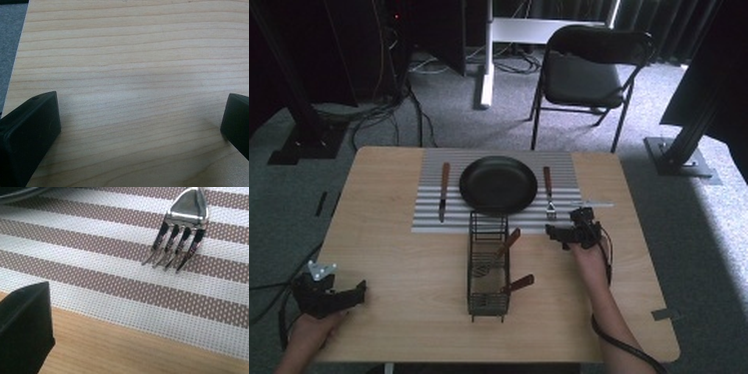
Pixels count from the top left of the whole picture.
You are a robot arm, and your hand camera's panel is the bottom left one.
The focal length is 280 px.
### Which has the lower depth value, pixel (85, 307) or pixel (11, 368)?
Pixel (11, 368).

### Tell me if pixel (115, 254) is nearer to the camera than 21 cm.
Yes.

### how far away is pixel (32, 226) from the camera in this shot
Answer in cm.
18.2 cm.

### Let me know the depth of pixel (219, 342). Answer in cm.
12.6 cm.

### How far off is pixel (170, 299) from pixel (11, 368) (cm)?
8.7 cm.

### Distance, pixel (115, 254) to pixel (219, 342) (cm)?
7.3 cm.

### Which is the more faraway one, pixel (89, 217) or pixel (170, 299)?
Pixel (89, 217).

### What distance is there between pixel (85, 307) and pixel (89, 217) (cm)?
6.0 cm.

